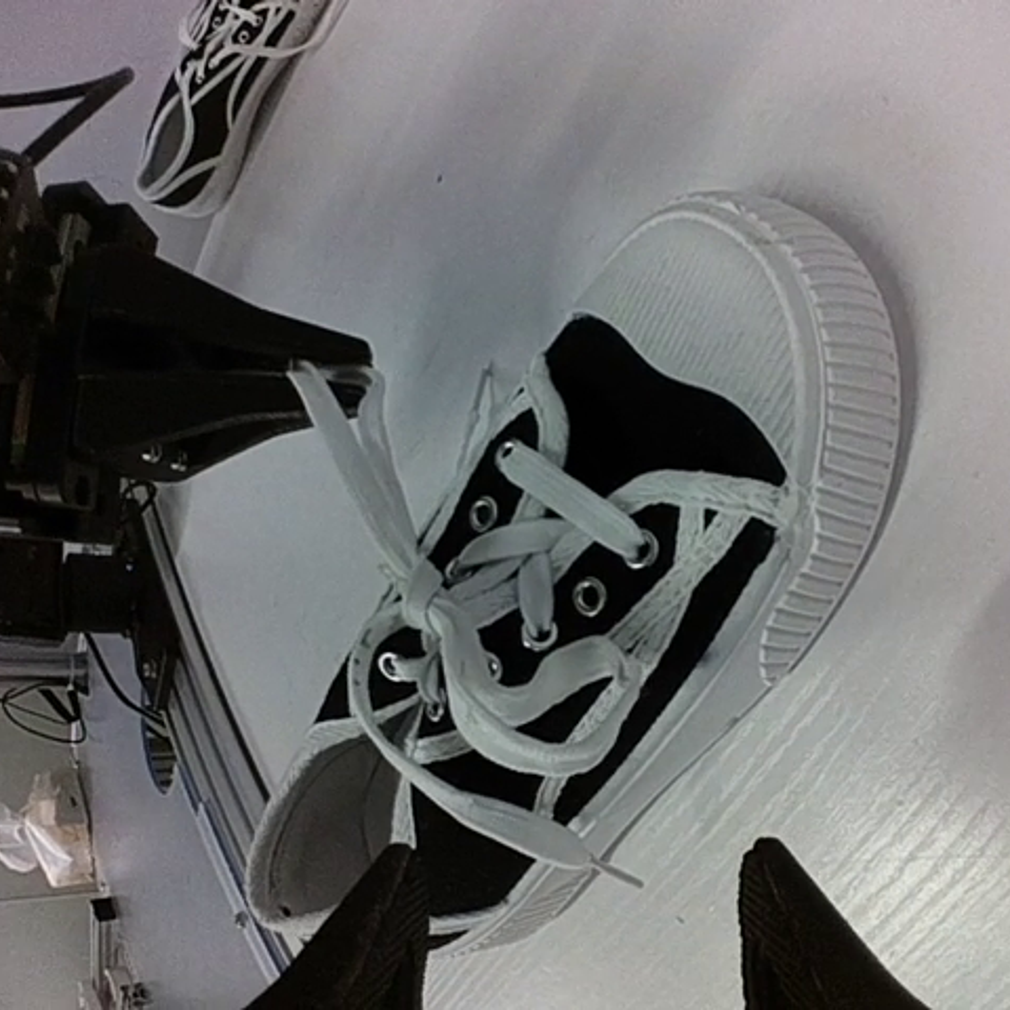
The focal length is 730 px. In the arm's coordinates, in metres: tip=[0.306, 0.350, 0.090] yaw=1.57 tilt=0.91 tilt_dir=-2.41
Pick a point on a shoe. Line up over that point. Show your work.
Shoe: pixel (649, 535)
Where the gripper would land: (838, 761)
Error right in the picture: about -0.024 m
Error up in the picture: about 0.054 m
Picture right, in the arm's axes = (cos(yaw), sin(yaw)) = (cos(1.57), sin(1.57)) = (0.001, 1.000)
Picture up, in the arm's axes = (-sin(yaw), cos(yaw)) = (-1.000, 0.001)
Move = error right * picture right + error up * picture up = -0.024 * (0.001, 1.000) + 0.054 * (-1.000, 0.001) = (-0.054, -0.024) m
New position = tip + move = (0.306, 0.350) + (-0.054, -0.024) = (0.252, 0.326) m
Length of the move = sqrt((-0.054)^2 + (-0.024)^2) = 0.059 m
Already lined up (within 0.02 m)? 0.059 >= 0.02, so no
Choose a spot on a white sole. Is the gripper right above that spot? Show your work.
White sole: pixel (849, 411)
Where the gripper would land: (838, 761)
Error right in the picture: about 0.018 m
Error up in the picture: about 0.076 m
Picture right, in the arm's axes = (cos(yaw), sin(yaw)) = (cos(1.57), sin(1.57)) = (0.001, 1.000)
Picture up, in the arm's axes = (-sin(yaw), cos(yaw)) = (-1.000, 0.001)
Move = error right * picture right + error up * picture up = 0.018 * (0.001, 1.000) + 0.076 * (-1.000, 0.001) = (-0.076, 0.018) m
New position = tip + move = (0.306, 0.350) + (-0.076, 0.018) = (0.230, 0.368) m
Length of the move = sqrt((-0.076)^2 + 0.018^2) = 0.078 m
Lined up (within 0.02 m)? 0.078 >= 0.02, so no
